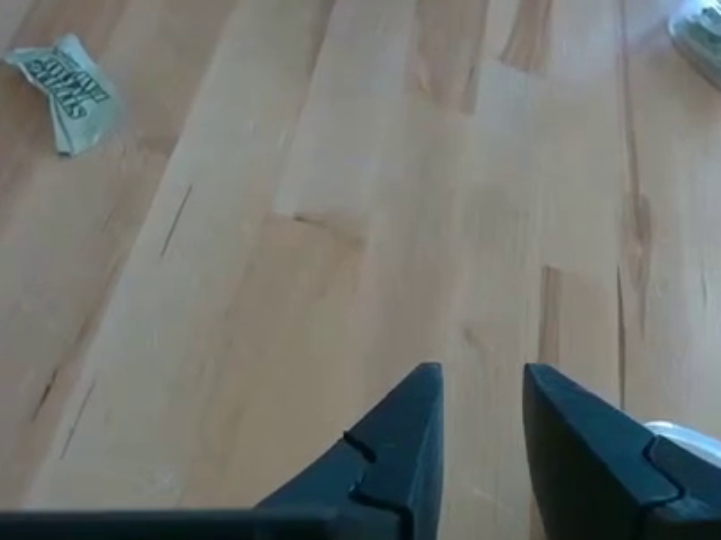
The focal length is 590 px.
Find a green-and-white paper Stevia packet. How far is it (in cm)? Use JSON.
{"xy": [59, 68], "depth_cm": 23.9}
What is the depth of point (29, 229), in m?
0.218
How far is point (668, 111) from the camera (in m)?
0.374
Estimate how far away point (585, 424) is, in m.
0.082
